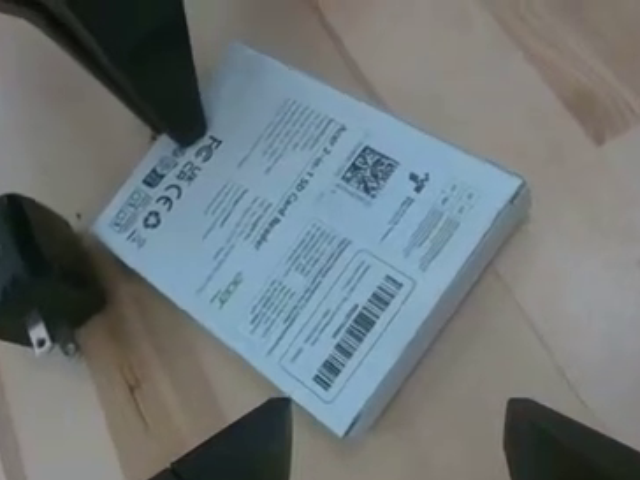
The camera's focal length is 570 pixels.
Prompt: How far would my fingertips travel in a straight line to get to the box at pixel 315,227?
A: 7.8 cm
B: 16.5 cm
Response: A: 7.8 cm

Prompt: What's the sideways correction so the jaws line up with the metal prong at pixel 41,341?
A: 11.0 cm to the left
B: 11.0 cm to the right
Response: A: 11.0 cm to the left

